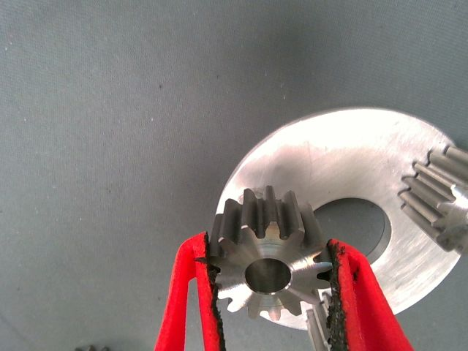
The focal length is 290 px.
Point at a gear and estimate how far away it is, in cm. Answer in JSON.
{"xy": [267, 244], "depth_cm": 8.4}
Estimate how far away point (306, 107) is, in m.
0.132
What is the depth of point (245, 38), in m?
0.120
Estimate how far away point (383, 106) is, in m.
0.133
